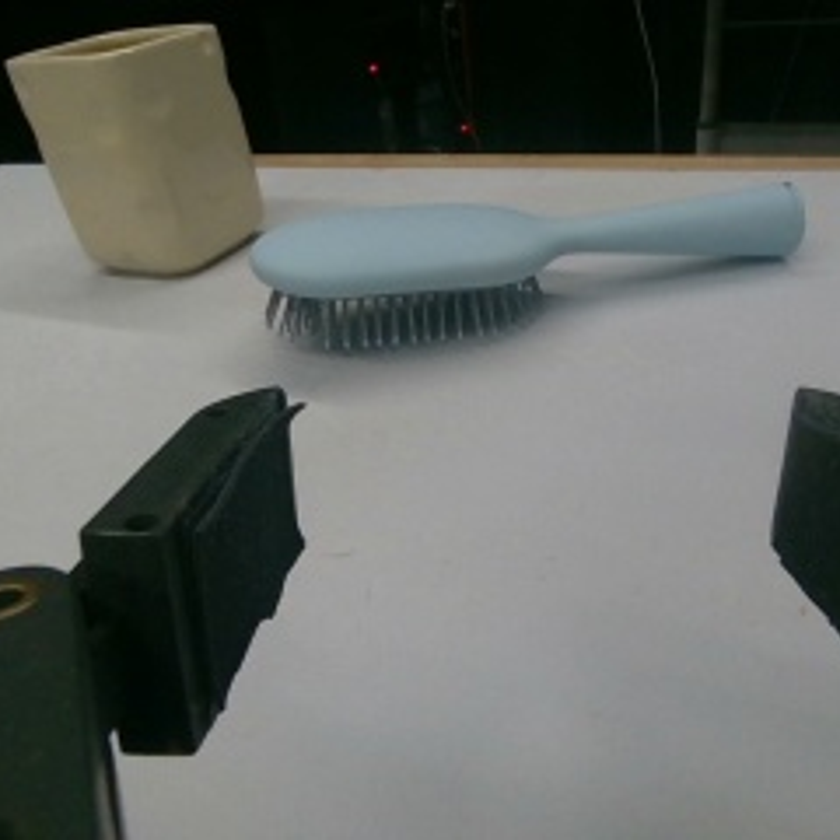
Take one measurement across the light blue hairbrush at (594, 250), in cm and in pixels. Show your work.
Physical span ≈ 21.2 cm
Edge pixels: (274, 291), (802, 225)
Apparent span = √((802 − 274)² + (291 − 225)²) = 532 px
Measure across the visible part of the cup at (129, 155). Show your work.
Physical span ≈ 9.3 cm
Edge pixels: (55, 177), (240, 124)
Apparent span = √((240 − 55)² + (177 − 124)²) = 192 px
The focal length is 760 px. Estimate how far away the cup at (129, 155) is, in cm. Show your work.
Distance from the camera = focal length × physical span ÷ apparent span = 760 × 9.3 ÷ 192 = 36.8 cm
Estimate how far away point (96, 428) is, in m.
0.276
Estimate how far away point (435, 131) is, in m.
1.902
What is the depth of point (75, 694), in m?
0.057
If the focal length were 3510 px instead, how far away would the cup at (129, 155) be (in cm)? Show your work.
Distance from the camera = focal length × physical span ÷ apparent span = 3510 × 9.3 ÷ 192 = 170.0 cm
